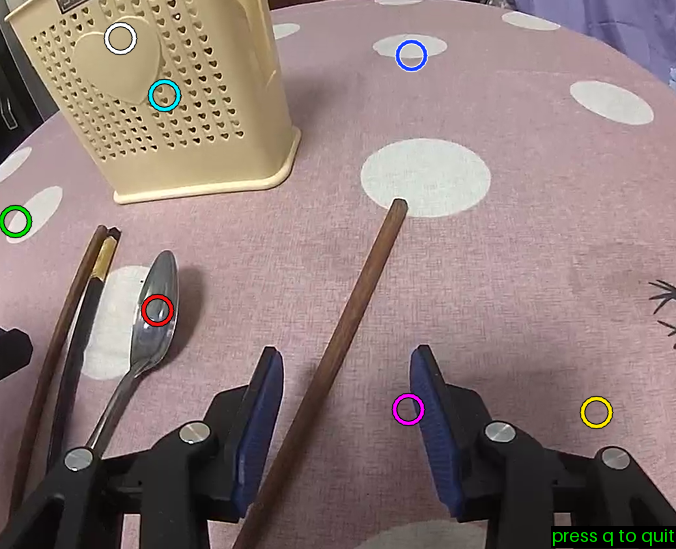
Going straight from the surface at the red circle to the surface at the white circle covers 0.132 m.
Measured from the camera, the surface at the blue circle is 0.317 m away.
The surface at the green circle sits 0.277 m from the camera.
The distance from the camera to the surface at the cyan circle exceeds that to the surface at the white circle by 0.031 m.
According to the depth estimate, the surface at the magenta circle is 0.136 m from the camera.
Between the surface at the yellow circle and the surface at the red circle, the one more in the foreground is the surface at the yellow circle.
